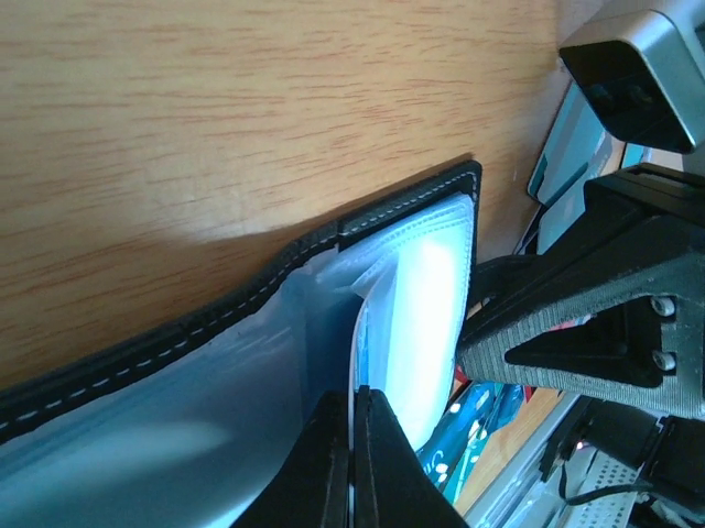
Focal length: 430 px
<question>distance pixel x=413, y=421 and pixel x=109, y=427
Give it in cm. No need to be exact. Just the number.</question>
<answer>10</answer>
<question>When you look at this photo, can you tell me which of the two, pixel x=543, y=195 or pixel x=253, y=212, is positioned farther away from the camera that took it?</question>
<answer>pixel x=543, y=195</answer>
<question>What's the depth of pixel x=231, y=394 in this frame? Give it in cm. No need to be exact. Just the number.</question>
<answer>9</answer>
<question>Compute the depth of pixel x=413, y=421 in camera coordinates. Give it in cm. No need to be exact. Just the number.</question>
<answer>15</answer>
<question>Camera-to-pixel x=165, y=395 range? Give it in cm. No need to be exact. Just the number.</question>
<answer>8</answer>
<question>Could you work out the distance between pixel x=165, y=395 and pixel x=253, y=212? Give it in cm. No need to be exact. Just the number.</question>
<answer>4</answer>
